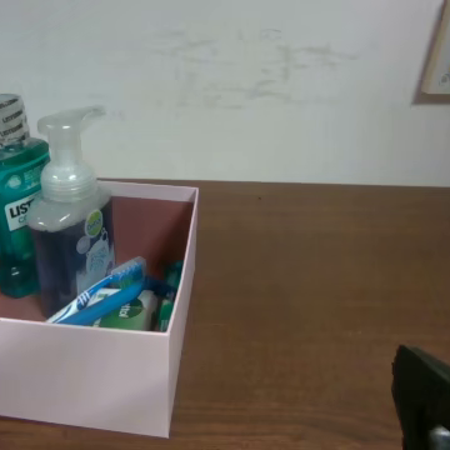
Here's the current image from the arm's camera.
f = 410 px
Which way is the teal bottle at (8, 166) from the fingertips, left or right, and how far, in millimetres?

Roughly 138 mm left for the teal bottle at (8, 166).

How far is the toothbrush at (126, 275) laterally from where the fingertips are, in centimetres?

About 5 cm left, I think.

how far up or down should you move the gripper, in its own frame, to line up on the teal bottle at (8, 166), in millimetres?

The gripper's vertical error to the teal bottle at (8, 166), expressed in its own frame, is 23 mm down.

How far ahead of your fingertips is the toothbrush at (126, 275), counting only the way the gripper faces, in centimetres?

Close to 23 cm.

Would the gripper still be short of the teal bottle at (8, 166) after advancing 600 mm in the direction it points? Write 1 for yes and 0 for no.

0

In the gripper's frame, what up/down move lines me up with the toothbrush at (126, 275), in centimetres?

For the arm to point straight at the toothbrush at (126, 275), its up/down shift in the end effector's frame is 12 cm down.

